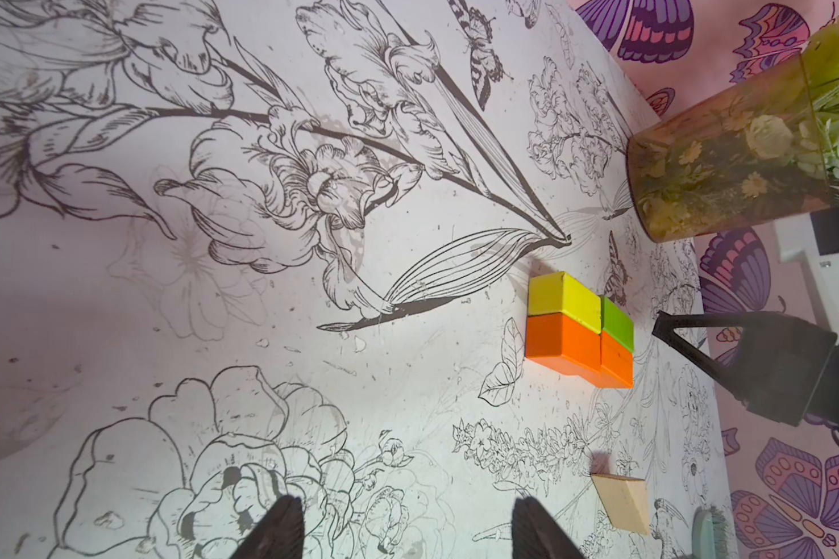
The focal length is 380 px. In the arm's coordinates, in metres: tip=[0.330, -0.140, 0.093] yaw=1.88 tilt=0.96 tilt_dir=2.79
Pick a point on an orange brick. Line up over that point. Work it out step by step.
Orange brick: pixel (560, 342)
Spot straight below the gripper: (276, 473)
Error right in the image ≈ 0.185 m
Error up in the image ≈ 0.062 m
Image right, in the arm's axes = (cos(yaw), sin(yaw)) = (cos(1.88), sin(1.88)) = (-0.304, 0.953)
Image up, in the arm's axes = (-sin(yaw), cos(yaw)) = (-0.953, -0.304)
Move = error right × image right + error up × image up = 0.185 × (-0.304, 0.953) + 0.062 × (-0.953, -0.304) = (-0.115, 0.157) m
Goal = tip + move = (0.330, -0.140) + (-0.115, 0.157) = (0.215, 0.017) m
Distance to move = √((-0.115)² + 0.157²) = 0.195 m
Lined up before the move (within 0.02 m)? 0.195 ≥ 0.02, so no
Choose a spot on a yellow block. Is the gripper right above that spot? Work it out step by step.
Yellow block: pixel (556, 292)
Spot straight below the gripper: (276, 473)
Error right in the image ≈ 0.189 m
Error up in the image ≈ 0.097 m
Image right, in the arm's axes = (cos(yaw), sin(yaw)) = (cos(1.88), sin(1.88)) = (-0.304, 0.953)
Image up, in the arm's axes = (-sin(yaw), cos(yaw)) = (-0.953, -0.304)
Move = error right × image right + error up × image up = 0.189 × (-0.304, 0.953) + 0.097 × (-0.953, -0.304) = (-0.150, 0.151) m
Goal = tip + move = (0.330, -0.140) + (-0.150, 0.151) = (0.180, 0.011) m
Distance to move = √((-0.150)² + 0.151²) = 0.213 m
Lined up (within 0.02 m)? 0.213 ≥ 0.02, so no
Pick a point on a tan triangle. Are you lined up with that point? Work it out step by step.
Tan triangle: pixel (624, 496)
Spot straight below the gripper: (276, 473)
Error right in the image ≈ 0.284 m
Error up in the image ≈ -0.047 m
Image right, in the arm's axes = (cos(yaw), sin(yaw)) = (cos(1.88), sin(1.88)) = (-0.304, 0.953)
Image up, in the arm's axes = (-sin(yaw), cos(yaw)) = (-0.953, -0.304)
Move = error right × image right + error up × image up = 0.284 × (-0.304, 0.953) + (-0.047) × (-0.953, -0.304) = (-0.042, 0.285) m
Goal = tip + move = (0.330, -0.140) + (-0.042, 0.285) = (0.288, 0.145) m
Distance to move = √((-0.042)² + 0.285²) = 0.288 m
Lined up (within 0.02 m)? 0.288 ≥ 0.02, so no
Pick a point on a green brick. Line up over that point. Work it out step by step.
Green brick: pixel (617, 321)
Spot straight below the gripper: (276, 473)
Error right in the image ≈ 0.281 m
Error up in the image ≈ 0.087 m
Image right, in the arm's axes = (cos(yaw), sin(yaw)) = (cos(1.88), sin(1.88)) = (-0.304, 0.953)
Image up, in the arm's axes = (-sin(yaw), cos(yaw)) = (-0.953, -0.304)
Move = error right × image right + error up × image up = 0.281 × (-0.304, 0.953) + 0.087 × (-0.953, -0.304) = (-0.168, 0.241) m
Goal = tip + move = (0.330, -0.140) + (-0.168, 0.241) = (0.162, 0.101) m
Distance to move = √((-0.168)² + 0.241²) = 0.294 m
Lined up before the move (within 0.02 m)? 0.294 ≥ 0.02, so no
